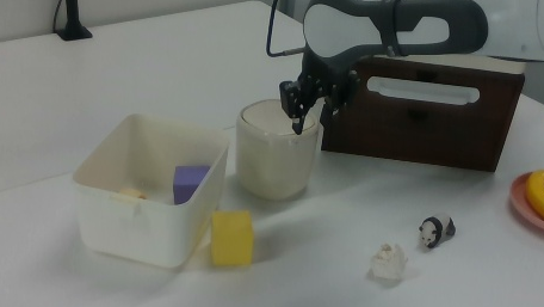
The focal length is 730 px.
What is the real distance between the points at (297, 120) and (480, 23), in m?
0.448
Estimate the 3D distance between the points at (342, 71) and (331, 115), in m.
0.119
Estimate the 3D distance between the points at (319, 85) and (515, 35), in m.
0.407
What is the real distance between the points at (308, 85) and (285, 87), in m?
0.035
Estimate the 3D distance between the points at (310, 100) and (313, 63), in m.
0.070
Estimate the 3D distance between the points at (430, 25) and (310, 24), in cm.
16.7
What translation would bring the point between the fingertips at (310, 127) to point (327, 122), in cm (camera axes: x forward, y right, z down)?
-0.1, 2.7, -0.8
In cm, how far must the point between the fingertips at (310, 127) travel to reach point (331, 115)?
4.0
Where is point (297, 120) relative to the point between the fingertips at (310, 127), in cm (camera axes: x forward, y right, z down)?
-4.0, -2.3, -0.8
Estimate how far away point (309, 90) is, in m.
1.110
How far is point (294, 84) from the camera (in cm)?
110.0
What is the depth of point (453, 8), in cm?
75.4
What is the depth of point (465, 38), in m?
0.759
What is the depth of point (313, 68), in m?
1.074
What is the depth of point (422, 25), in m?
0.784
